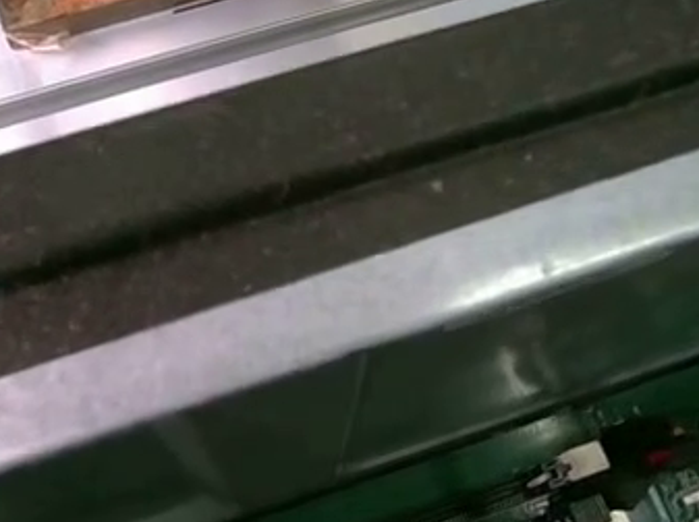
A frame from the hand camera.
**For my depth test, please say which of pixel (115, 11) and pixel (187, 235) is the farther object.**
pixel (115, 11)

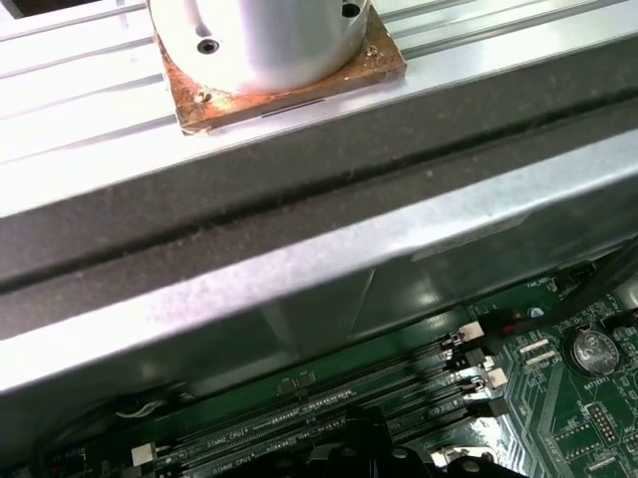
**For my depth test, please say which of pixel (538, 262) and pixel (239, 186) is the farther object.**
pixel (538, 262)

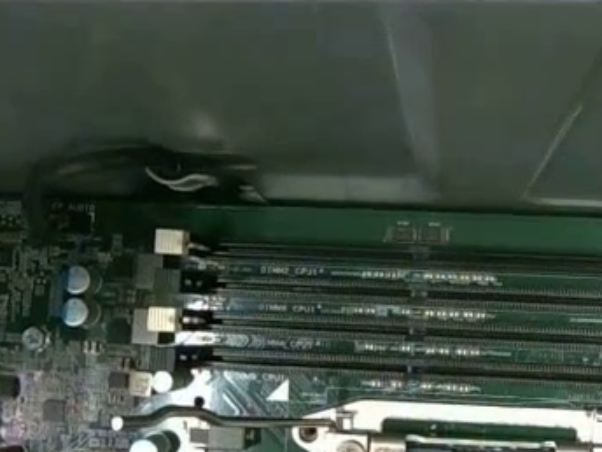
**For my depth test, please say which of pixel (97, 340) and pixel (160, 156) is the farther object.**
pixel (97, 340)

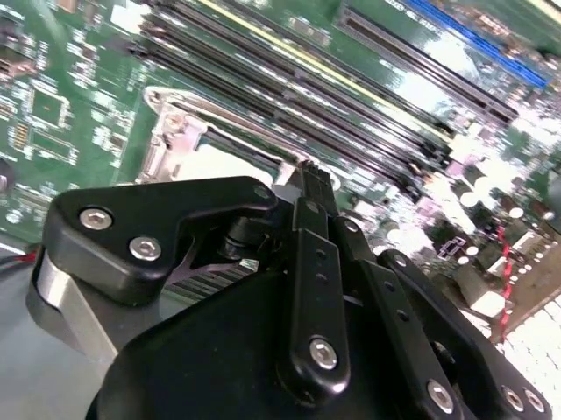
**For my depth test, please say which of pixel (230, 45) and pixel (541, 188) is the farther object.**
pixel (541, 188)

